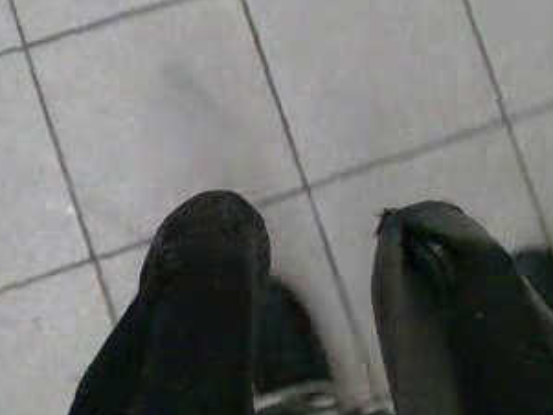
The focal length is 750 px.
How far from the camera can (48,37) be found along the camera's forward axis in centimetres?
62.5

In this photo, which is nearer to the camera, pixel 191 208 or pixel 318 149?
pixel 191 208

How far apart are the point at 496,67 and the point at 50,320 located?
43.8 cm

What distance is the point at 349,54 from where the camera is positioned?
0.644m

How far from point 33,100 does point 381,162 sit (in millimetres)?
298

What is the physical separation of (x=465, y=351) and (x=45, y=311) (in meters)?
0.591

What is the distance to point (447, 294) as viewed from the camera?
0.075 metres

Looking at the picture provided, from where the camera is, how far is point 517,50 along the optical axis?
2.155 feet

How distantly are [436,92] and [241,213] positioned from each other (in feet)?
1.901

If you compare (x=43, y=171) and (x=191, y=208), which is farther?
(x=43, y=171)

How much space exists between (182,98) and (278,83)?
82mm

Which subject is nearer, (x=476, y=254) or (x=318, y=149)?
(x=476, y=254)

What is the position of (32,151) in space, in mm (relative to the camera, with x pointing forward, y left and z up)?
(619, 205, 47)

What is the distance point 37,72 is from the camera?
62.3 cm

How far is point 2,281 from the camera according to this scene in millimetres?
619

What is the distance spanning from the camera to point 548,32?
25.99 inches

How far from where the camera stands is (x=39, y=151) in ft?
2.032

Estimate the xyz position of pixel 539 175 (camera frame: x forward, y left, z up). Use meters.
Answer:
(0.654, -0.228, 0.028)

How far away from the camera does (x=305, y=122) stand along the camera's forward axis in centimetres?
63.8

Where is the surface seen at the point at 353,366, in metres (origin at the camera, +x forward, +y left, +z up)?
(0.632, -0.064, -0.133)

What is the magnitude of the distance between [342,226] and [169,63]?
20.2cm
